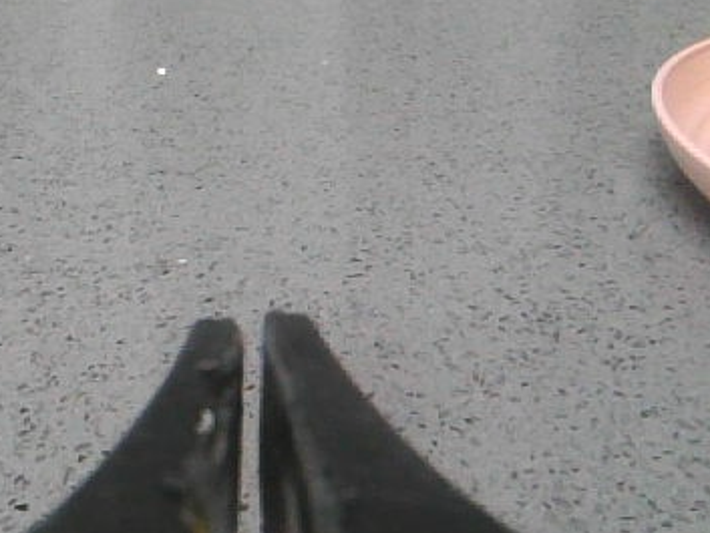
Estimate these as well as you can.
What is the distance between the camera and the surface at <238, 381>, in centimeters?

about 9.6 cm

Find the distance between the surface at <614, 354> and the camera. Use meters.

about 0.266 m

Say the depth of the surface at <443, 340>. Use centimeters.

about 26.9 cm

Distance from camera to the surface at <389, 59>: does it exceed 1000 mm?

no

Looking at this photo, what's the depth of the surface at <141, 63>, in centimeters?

about 45.0 cm

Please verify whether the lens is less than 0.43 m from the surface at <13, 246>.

yes

